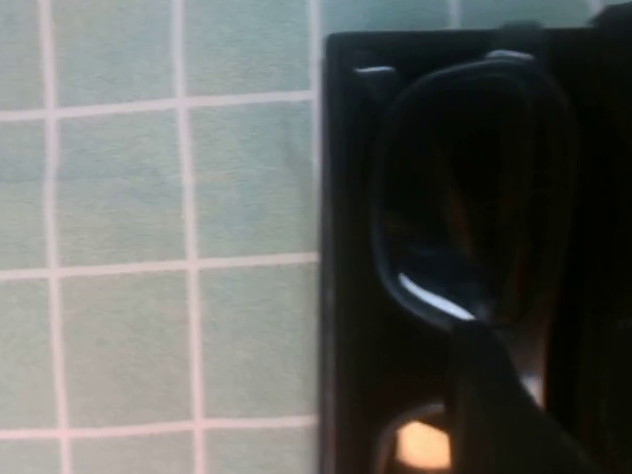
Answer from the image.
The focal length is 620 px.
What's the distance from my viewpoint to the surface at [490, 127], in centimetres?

14.7 cm

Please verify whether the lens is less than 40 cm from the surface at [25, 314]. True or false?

true

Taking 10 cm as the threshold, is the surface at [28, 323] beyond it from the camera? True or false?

true

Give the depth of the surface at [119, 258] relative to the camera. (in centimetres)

18.4 cm

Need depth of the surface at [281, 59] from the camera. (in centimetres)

18.3 cm

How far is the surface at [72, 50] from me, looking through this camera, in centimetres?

18.5 cm

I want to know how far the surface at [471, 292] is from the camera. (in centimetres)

14.8 cm

